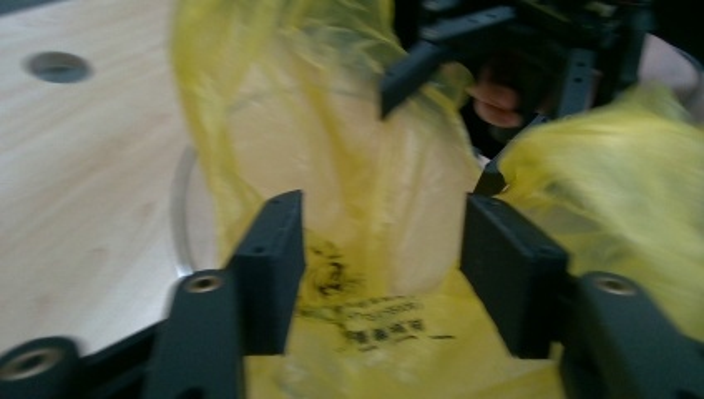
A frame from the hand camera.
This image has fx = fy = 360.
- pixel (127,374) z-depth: 6 cm
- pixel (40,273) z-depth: 23 cm
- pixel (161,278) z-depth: 25 cm
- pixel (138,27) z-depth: 42 cm
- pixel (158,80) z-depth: 38 cm
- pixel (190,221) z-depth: 29 cm
